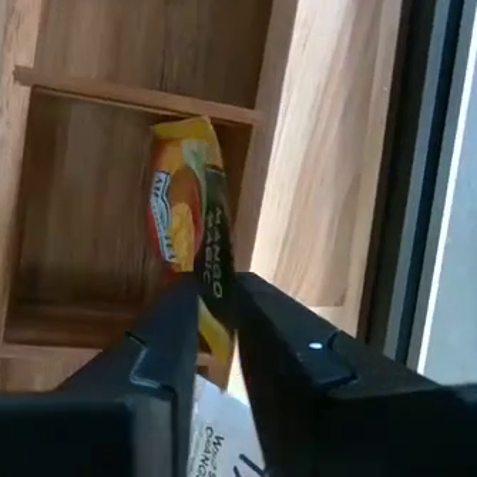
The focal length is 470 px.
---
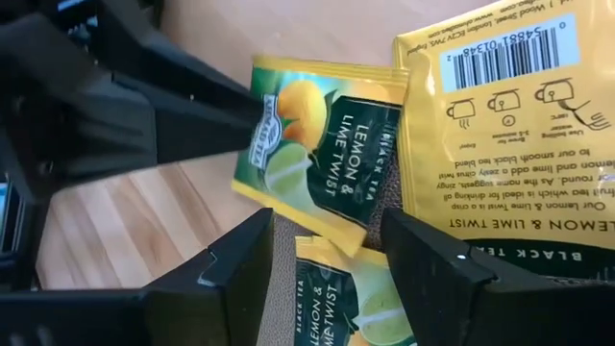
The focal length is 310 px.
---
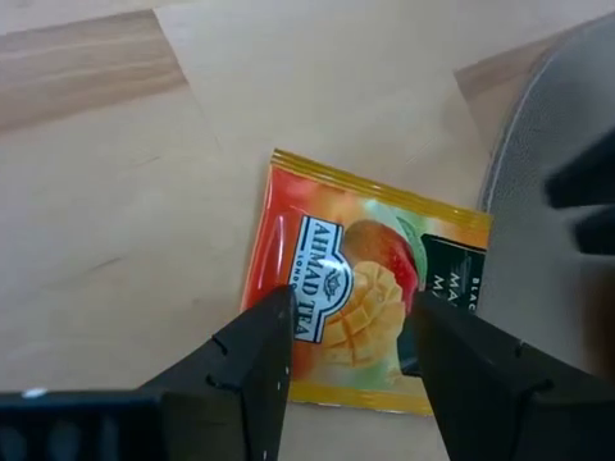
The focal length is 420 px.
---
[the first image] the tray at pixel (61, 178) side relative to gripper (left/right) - Left
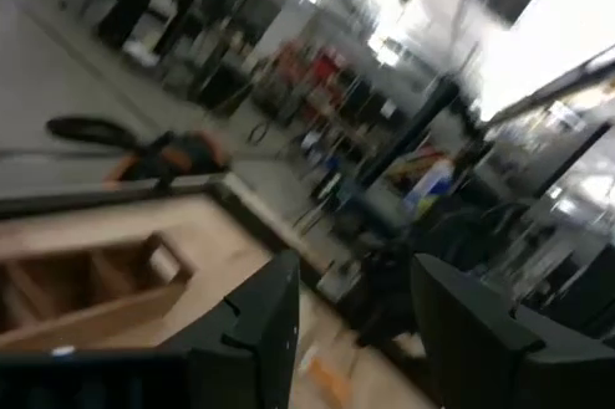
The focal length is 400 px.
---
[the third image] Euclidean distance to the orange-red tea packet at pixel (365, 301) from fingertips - 0.4 centimeters
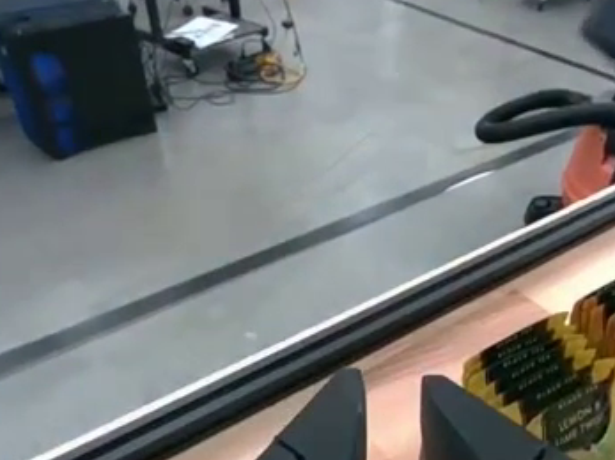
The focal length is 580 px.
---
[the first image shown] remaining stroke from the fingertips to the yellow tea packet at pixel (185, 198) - 2.6 centimeters
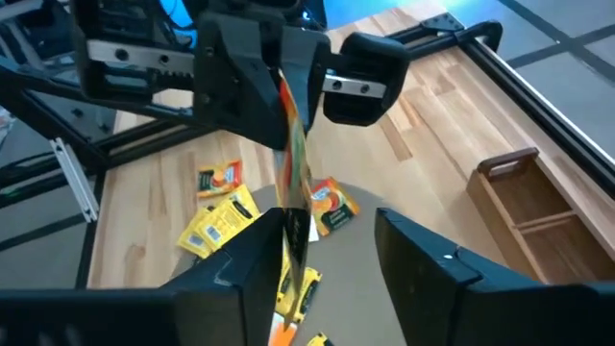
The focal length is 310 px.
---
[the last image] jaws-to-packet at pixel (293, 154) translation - Left by 1.5 centimeters, up by 2.3 centimeters, forward by 0.9 centimeters
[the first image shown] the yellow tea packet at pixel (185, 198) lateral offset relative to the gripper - Left by 0.9 centimeters
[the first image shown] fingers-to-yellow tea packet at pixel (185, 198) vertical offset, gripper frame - Up by 1.6 centimeters
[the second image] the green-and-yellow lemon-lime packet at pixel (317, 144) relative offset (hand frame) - Left by 0.6 centimeters, up by 2.2 centimeters, forward by 2.6 centimeters
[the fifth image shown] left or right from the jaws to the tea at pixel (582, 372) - Right
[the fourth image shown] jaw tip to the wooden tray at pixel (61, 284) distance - 34.7 centimeters
